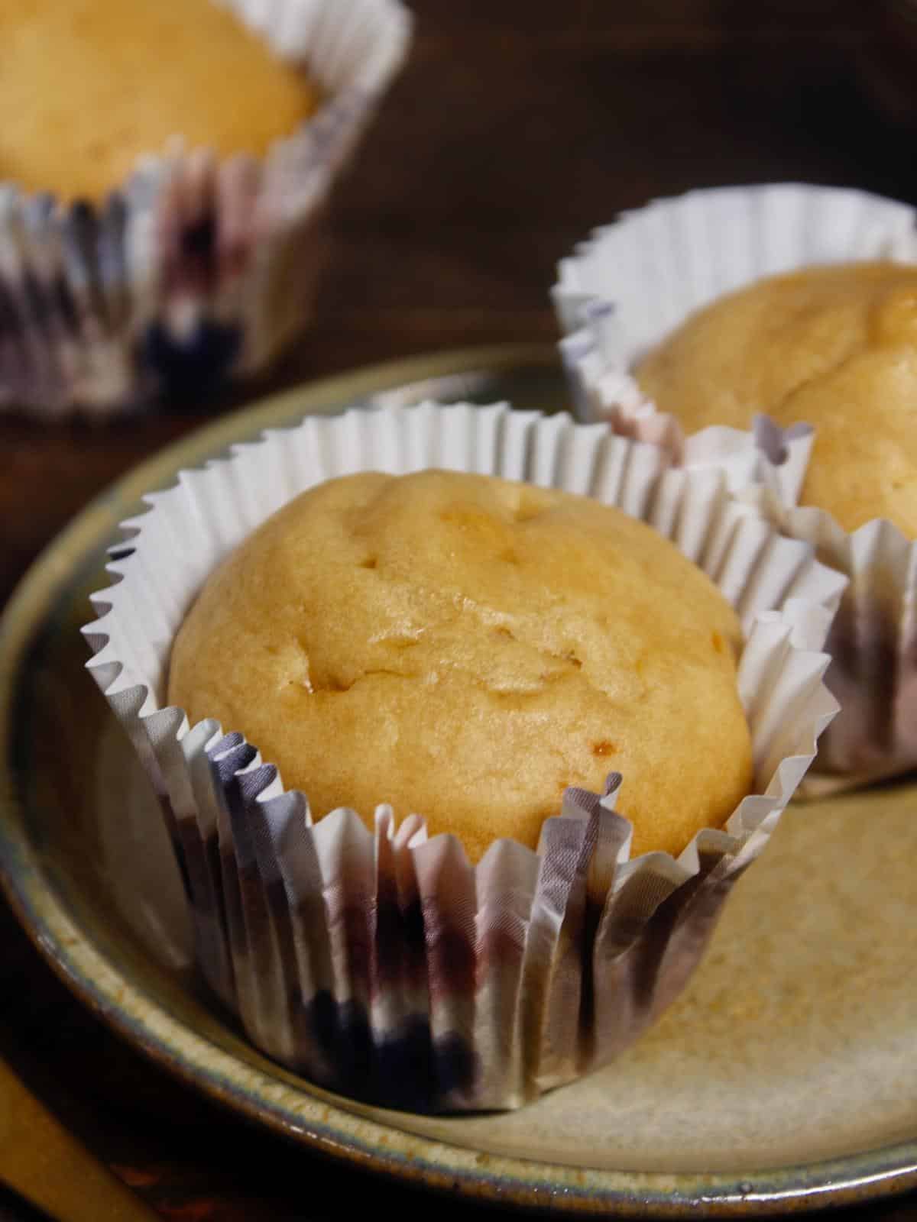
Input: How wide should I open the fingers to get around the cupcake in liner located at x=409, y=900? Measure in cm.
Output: approximately 6.6 cm
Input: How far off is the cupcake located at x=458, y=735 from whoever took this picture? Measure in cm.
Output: approximately 19.6 cm
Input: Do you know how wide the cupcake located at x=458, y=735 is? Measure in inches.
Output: approximately 2.6 in
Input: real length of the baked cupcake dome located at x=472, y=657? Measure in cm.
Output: approximately 5.3 cm
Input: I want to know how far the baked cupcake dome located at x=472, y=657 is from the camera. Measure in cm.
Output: approximately 20.0 cm
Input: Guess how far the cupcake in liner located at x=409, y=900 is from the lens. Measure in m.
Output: approximately 0.190 m
